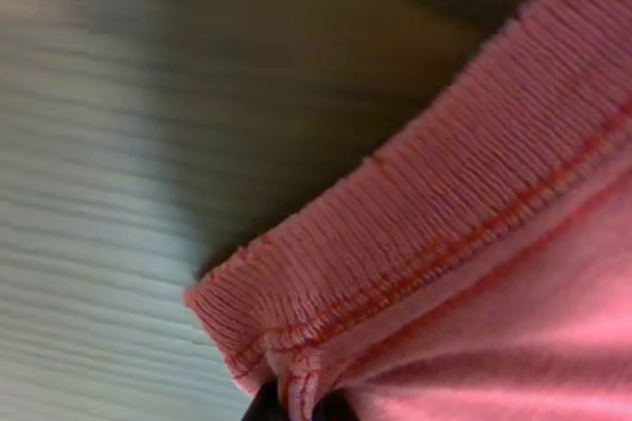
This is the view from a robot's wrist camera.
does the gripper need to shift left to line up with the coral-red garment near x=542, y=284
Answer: No.
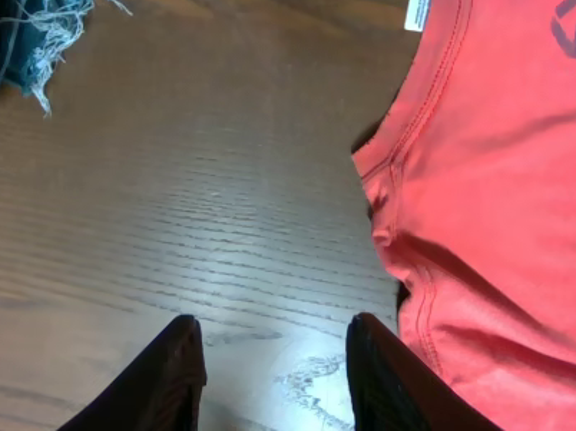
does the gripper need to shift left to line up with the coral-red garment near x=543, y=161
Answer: No.
